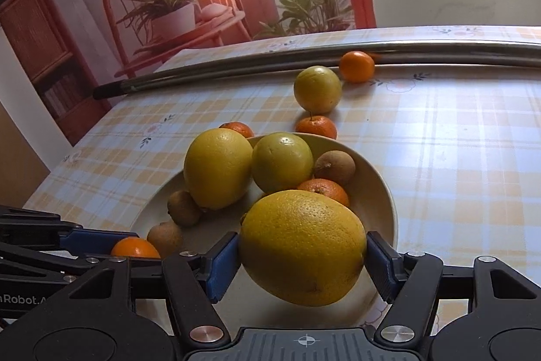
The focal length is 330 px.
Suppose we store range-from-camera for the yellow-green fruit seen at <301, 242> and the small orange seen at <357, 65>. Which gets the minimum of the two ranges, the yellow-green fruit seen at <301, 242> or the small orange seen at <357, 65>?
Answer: The yellow-green fruit.
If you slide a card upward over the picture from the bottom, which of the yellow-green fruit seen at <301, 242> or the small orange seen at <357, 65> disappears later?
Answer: The small orange.
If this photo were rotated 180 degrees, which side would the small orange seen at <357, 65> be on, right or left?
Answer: Left.
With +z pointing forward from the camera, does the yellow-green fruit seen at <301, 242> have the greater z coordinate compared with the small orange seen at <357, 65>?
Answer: No.
